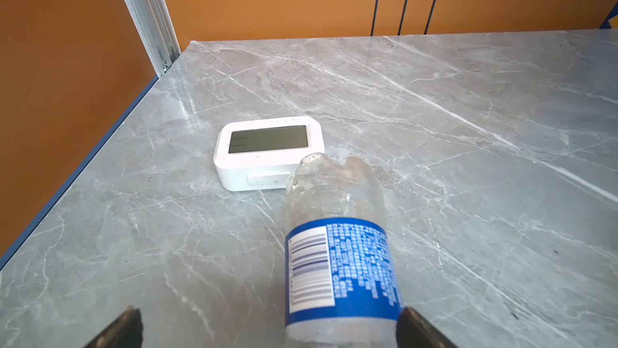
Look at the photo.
1. For my lab report, what is the width of the white timer near 270,152? Roughly is fine. Reply in plain English.
About 58 millimetres.
2. Along its longest axis, how long is the white timer near 270,152? Roughly is fine. Reply in plain English.
My estimate is 88 millimetres.
3. how far away is the white timer near 270,152 from the camera in this shot
Roughly is fine. Reply in plain English.
208 millimetres.
